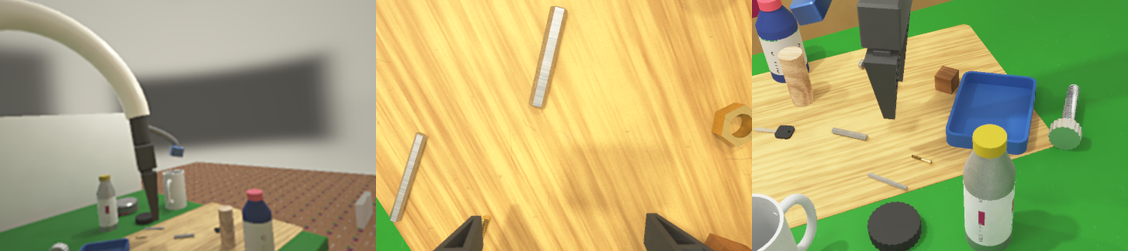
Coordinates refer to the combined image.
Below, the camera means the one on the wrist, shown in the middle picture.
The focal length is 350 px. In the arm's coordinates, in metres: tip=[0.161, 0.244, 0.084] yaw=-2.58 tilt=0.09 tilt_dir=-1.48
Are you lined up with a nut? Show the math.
Nut: at (745, 128)
Spot straight below the gripper: (549, 177)
Gap right in the picture ≈ 0.105 m
Gap up in the picture ≈ 0.026 m
Picture right, in the arm's axes = (cos(yaw), sin(yaw)) = (cos(-2.58), sin(-2.58)) = (-0.846, -0.533)
Picture up, in the arm's axes = (-sin(yaw), cos(yaw)) = (0.533, -0.846)
Move = gap right × picture right + gap up × picture up = 0.105 × (-0.846, -0.533) + 0.026 × (0.533, -0.846) = (-0.075, -0.078) m
Goal = tip + move = (0.161, 0.244) + (-0.075, -0.078) = (0.086, 0.166) m
Distance to move = √((-0.075)² + (-0.078)²) = 0.108 m
Lined up (within 0.02 m)? 0.108 ≥ 0.02, so no
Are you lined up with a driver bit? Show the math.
Driver bit: at (548, 56)
Spot straight below the gripper: (549, 177)
Gap right in the picture ≈ -0.001 m
Gap up in the picture ≈ 0.064 m
Picture right, in the arm's axes = (cos(yaw), sin(yaw)) = (cos(-2.58), sin(-2.58)) = (-0.846, -0.533)
Picture up, in the arm's axes = (-sin(yaw), cos(yaw)) = (0.533, -0.846)
Move = gap right × picture right + gap up × picture up = -0.001 × (-0.846, -0.533) + 0.064 × (0.533, -0.846) = (0.035, -0.054) m
Goal = tip + move = (0.161, 0.244) + (0.035, -0.054) = (0.196, 0.190) m
Distance to move = √(0.035² + (-0.054)²) = 0.064 m
Lined up (within 0.02 m)? 0.064 ≥ 0.02, so no
